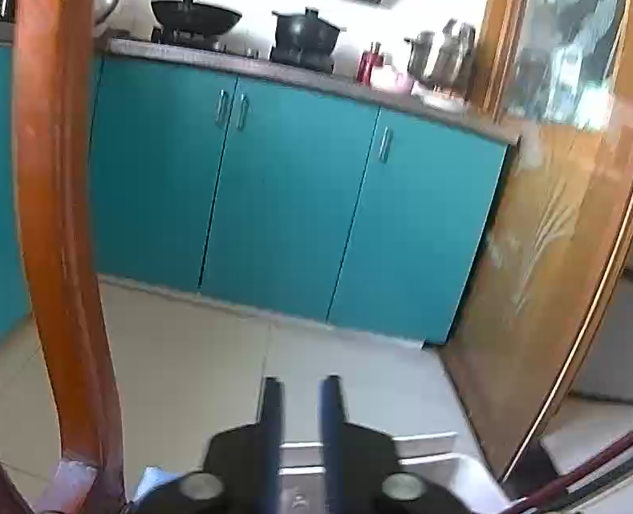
Query: I want the one farther from the camera, point 571,172 or point 171,191. Tell me briefly.
Result: Looks like point 171,191.
Query: the depth at point 409,91? Tell me briefly.
Result: I'd say 143.7 cm.
Query: Estimate the real-world distance between point 409,91 and point 571,172. Tell me briefly.
Result: Around 57.3 cm, point to point.
Query: For this image, is the camera closer to point 374,503 or not, when compared with point 229,157?
Result: Yes
Query: Give me the range from the camera to point 189,428. Tell me briefly.
Result: I'd say 102.1 cm.
